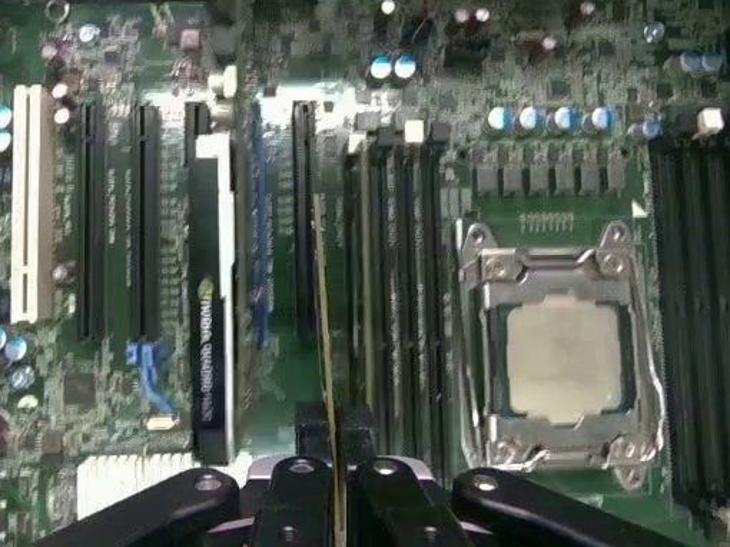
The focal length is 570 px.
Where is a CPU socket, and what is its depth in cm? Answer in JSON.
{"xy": [561, 354], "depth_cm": 21.2}
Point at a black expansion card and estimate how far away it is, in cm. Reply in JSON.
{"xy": [212, 289], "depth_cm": 14.9}
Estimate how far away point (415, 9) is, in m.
0.225
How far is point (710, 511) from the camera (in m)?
0.205
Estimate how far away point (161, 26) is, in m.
0.225
